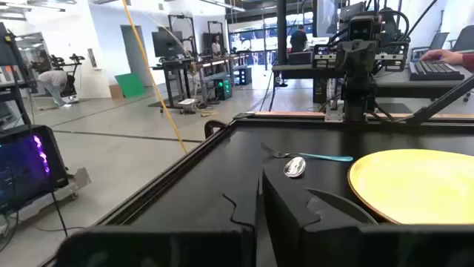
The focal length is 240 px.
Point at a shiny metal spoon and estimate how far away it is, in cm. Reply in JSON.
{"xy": [293, 170], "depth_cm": 47.0}
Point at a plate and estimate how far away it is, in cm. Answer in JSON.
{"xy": [412, 184], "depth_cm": 39.0}
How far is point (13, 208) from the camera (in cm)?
165.8
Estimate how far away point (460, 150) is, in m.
0.499
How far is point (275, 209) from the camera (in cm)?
8.2
